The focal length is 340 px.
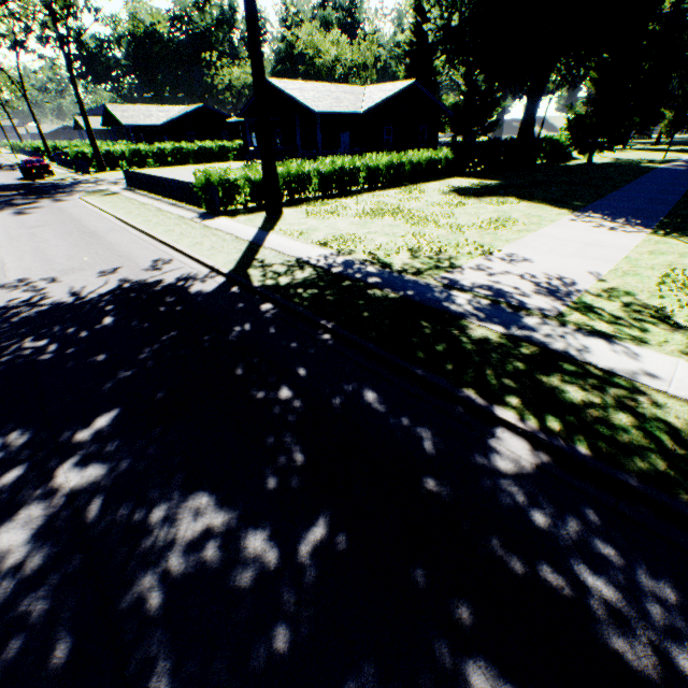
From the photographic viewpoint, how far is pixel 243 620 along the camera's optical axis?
2771mm

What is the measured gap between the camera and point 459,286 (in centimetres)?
852

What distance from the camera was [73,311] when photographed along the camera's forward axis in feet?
25.4

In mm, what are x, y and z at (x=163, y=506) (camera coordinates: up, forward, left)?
(-1721, 3635, 1903)

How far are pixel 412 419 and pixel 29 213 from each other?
23.1m

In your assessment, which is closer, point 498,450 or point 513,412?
point 498,450

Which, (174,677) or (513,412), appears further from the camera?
(513,412)

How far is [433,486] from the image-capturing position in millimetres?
3789

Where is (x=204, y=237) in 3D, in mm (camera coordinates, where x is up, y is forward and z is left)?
(3945, 12688, 5134)

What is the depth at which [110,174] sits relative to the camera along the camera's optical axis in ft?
114

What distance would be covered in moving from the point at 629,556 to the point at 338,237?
11.6 meters

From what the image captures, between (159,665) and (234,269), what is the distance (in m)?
8.54

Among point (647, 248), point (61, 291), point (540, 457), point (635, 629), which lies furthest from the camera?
point (647, 248)

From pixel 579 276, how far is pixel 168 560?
33.9 feet

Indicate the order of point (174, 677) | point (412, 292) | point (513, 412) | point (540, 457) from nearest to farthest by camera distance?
1. point (174, 677)
2. point (540, 457)
3. point (513, 412)
4. point (412, 292)

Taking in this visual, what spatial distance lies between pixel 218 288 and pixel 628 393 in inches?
333

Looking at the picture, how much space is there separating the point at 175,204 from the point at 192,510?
63.0ft

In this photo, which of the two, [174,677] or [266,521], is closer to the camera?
[174,677]

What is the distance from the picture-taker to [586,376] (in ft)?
17.1

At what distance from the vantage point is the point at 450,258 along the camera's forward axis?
10.4 meters

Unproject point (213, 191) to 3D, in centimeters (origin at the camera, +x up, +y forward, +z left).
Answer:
(701, 1584, 602)

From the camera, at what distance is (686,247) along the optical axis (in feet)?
35.5

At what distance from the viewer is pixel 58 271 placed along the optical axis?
10062 mm
